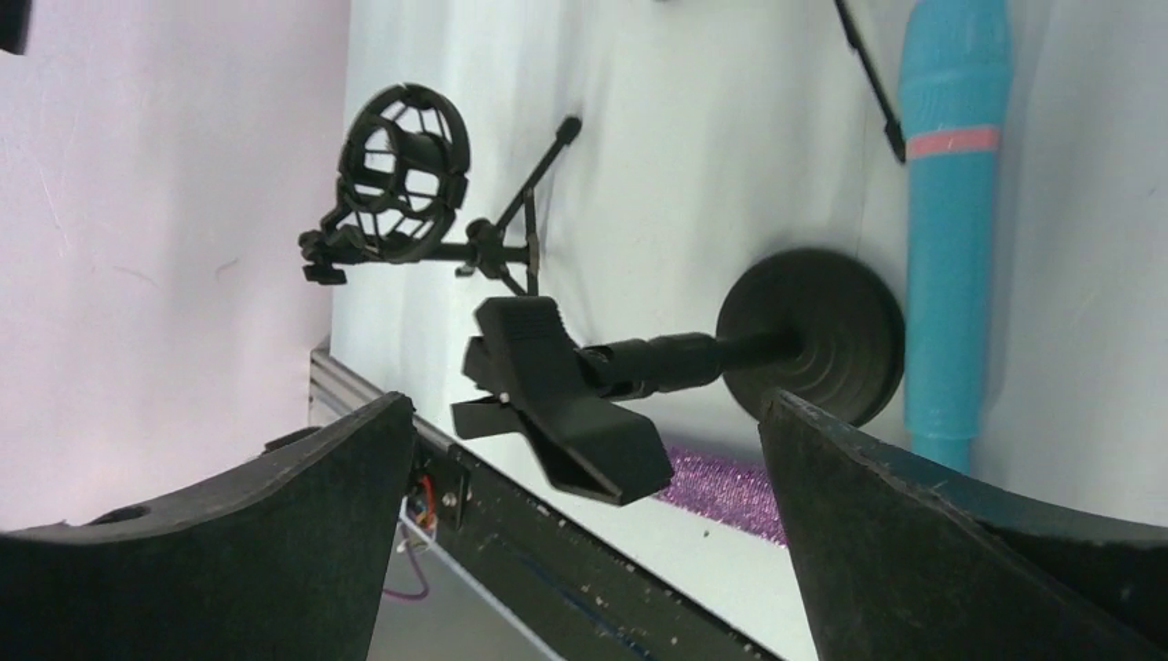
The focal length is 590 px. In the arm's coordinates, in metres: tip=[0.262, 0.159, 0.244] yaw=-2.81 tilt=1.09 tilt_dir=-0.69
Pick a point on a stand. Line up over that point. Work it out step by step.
Stand: at (809, 340)
Where the gripper would land: (888, 358)
Gap right in the image ≈ -0.039 m
Gap up in the image ≈ 0.008 m
Image right, in the arm's axes = (cos(yaw), sin(yaw)) = (cos(-2.81), sin(-2.81)) = (-0.946, -0.326)
Image up, in the arm's axes = (-sin(yaw), cos(yaw)) = (0.326, -0.946)
Move = gap right · image right + gap up · image up = -0.039 · (-0.946, -0.326) + 0.008 · (0.326, -0.946) = (0.040, 0.005) m
Goal = tip + move = (0.262, 0.159) + (0.040, 0.005) = (0.302, 0.164) m
Distance to move = √(0.040² + 0.005²) = 0.040 m
Lined up to begin with (within 0.02 m)? 0.040 ≥ 0.02, so no
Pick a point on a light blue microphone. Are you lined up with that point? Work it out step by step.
Light blue microphone: at (959, 54)
Where the gripper would land: (888, 358)
Gap right in the image ≈ 0.038 m
Gap up in the image ≈ 0.133 m
Image right, in the arm's axes = (cos(yaw), sin(yaw)) = (cos(-2.81), sin(-2.81)) = (-0.946, -0.326)
Image up, in the arm's axes = (-sin(yaw), cos(yaw)) = (0.326, -0.946)
Move = gap right · image right + gap up · image up = 0.038 · (-0.946, -0.326) + 0.133 · (0.326, -0.946) = (0.007, -0.138) m
Goal = tip + move = (0.262, 0.159) + (0.007, -0.138) = (0.269, 0.021) m
Distance to move = √(0.007² + (-0.138)²) = 0.138 m
Lined up (within 0.02 m)? 0.138 ≥ 0.02, so no
